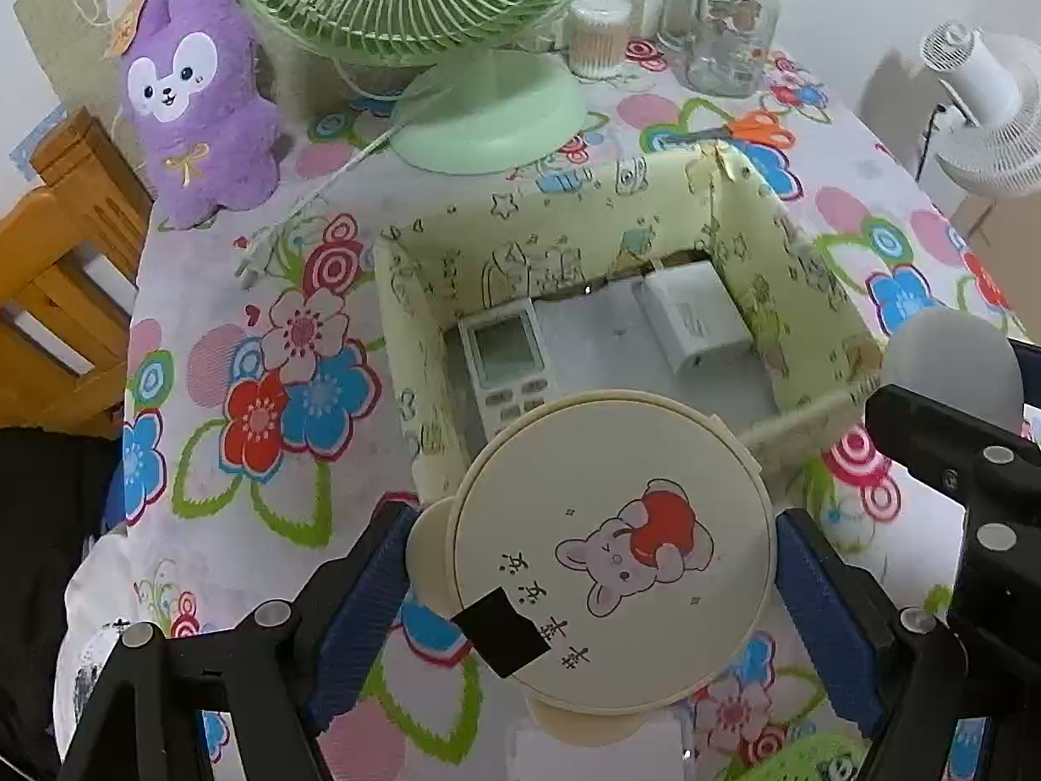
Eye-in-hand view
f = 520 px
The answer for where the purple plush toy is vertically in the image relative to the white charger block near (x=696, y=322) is up.
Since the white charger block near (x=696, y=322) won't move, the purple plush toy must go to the right in the image to meet it.
